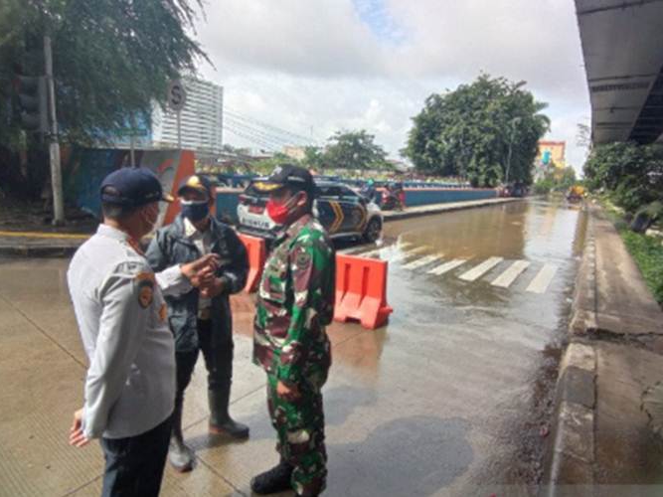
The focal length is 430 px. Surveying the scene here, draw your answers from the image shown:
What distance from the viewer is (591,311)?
5.67m

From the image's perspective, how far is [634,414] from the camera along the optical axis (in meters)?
3.11

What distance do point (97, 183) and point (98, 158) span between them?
68cm

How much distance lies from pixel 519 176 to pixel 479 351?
4399cm

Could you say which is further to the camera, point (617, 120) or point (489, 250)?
point (617, 120)

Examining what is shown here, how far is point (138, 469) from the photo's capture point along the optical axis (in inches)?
64.7

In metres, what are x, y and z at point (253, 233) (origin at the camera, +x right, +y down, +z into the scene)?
(-1.52, -0.30, 8.50)

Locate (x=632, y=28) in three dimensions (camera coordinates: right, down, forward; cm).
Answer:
(480, -350, 668)

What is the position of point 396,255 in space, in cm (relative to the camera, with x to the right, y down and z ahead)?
(155, 18, 1021)

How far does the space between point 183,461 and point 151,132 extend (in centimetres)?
1389

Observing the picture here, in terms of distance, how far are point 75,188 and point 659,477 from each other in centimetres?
1303

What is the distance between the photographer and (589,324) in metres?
5.07

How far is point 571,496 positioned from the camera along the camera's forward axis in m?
2.27

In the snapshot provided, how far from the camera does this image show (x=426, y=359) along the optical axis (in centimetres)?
446

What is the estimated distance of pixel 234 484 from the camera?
2506 mm

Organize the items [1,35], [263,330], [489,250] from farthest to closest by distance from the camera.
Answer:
1. [489,250]
2. [1,35]
3. [263,330]

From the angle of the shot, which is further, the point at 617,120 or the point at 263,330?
the point at 617,120

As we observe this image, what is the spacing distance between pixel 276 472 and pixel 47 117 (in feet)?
29.9

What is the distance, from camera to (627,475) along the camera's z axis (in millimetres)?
2440

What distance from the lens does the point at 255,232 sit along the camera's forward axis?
8.47 m

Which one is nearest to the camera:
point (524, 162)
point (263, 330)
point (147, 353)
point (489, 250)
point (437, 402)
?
point (147, 353)

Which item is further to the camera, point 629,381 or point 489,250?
point 489,250

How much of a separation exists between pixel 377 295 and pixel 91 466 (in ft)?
11.3
